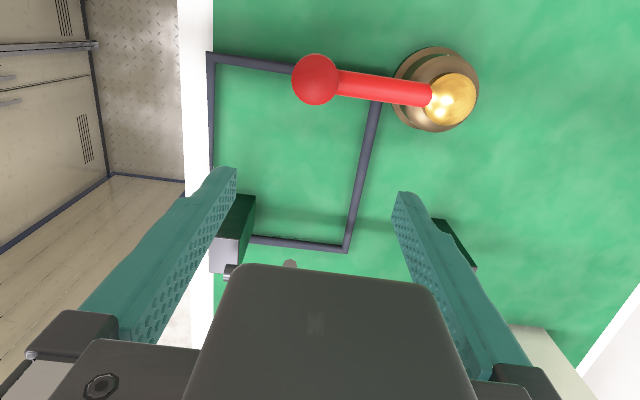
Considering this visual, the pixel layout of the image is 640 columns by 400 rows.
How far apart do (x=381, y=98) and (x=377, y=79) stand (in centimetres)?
2.2

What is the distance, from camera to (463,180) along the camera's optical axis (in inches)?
20.84

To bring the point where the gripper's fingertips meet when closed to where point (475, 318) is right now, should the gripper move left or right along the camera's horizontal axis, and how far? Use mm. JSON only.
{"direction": "right", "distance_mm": 45}

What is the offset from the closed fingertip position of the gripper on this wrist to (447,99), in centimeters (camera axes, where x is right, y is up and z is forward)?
(14.8, 11.2, 21.0)

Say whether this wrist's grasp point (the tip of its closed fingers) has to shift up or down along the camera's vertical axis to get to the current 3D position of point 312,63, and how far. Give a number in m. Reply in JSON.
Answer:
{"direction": "up", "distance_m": 0.144}

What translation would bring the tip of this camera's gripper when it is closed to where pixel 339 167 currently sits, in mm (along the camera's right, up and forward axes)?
(32, 48, 350)

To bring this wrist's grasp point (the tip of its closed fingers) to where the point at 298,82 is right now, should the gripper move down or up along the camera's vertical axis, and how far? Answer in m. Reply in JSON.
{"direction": "up", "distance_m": 0.127}

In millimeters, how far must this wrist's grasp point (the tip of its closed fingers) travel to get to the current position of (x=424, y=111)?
286

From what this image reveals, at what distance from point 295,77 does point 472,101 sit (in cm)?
20.6

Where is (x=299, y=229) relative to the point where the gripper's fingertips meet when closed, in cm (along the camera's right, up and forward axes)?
(-3.3, -5.4, 40.0)

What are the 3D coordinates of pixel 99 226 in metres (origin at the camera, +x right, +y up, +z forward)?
(-0.641, -0.077, 0.962)

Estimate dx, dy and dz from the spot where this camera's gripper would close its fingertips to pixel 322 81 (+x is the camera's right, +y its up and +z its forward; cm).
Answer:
(0.5, 12.7, 19.4)

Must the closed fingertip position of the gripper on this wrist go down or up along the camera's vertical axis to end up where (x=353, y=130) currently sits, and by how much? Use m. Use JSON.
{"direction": "up", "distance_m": 0.100}

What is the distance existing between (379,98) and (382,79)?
2.1 centimetres

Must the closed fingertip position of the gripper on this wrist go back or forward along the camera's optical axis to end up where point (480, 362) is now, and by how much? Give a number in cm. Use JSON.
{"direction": "back", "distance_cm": 8.9}

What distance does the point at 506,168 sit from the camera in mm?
521

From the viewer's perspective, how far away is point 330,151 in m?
0.506

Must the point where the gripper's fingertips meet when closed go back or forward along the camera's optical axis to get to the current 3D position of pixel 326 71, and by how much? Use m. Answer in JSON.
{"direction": "forward", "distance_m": 0.191}

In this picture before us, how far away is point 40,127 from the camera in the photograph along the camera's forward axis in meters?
0.907

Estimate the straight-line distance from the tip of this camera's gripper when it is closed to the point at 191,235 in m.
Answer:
0.074
